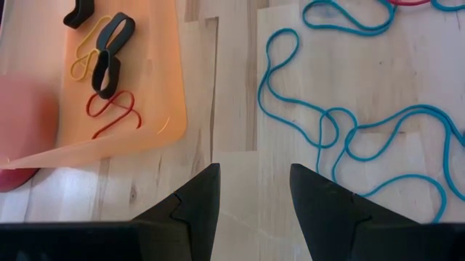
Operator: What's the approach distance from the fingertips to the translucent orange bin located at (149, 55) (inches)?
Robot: 8 in.
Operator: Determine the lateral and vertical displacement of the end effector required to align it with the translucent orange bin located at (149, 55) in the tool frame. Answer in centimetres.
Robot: Left 11 cm; up 5 cm.
